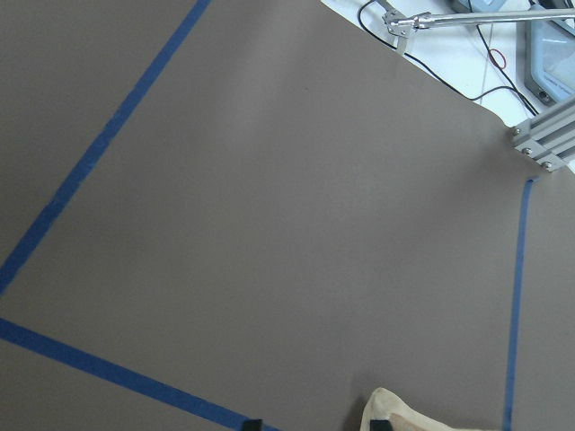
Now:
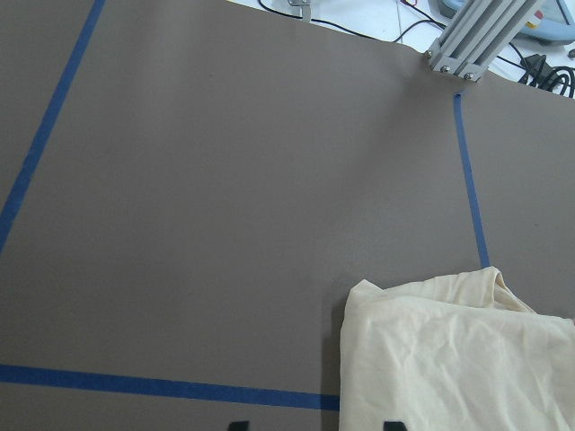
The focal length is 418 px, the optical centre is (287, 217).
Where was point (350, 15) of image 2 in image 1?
[440, 58]
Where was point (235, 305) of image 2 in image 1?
[270, 334]
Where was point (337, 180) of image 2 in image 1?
[397, 233]
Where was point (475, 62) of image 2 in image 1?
[558, 154]
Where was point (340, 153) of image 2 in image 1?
[407, 207]
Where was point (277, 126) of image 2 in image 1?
[354, 160]
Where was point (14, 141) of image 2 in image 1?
[103, 99]
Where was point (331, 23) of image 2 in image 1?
[421, 62]
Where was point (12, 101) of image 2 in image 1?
[110, 57]
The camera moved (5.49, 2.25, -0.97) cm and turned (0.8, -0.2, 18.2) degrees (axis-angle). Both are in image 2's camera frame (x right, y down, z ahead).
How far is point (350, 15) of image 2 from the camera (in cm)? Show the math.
In image 1: (440, 58)
Lens distortion: small
With the camera's turn undone = (440, 58) rotated by (-0.8, 0.2, -18.2) degrees = (385, 25)
Disparity in x = 385 - 350 = 35 px
Pixels from centre = 385 - 287 = 98 px
Depth = (focal length * move right - pixels from centre * move ahead) / disparity = (418 * 5.49 - 98 * (-0.97)) / 35 = (2294.82 - (-95.06)) / 35 = 2389.88 / 35 = 68.3 cm
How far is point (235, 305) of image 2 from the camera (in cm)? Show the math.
In image 1: (270, 334)
Lens distortion: small
With the camera's turn undone = (270, 334) rotated by (-0.8, 0.2, -18.2) degrees = (310, 339)
Disparity in x = 310 - 235 = 75 px
Pixels from centre = 310 - 287 = 23 px
Depth = (focal length * move right - pixels from centre * move ahead) / disparity = (418 * 5.49 - 23 * (-0.97)) / 75 = (2294.82 - (-22.31)) / 75 = 2317.13 / 75 = 30.9 cm
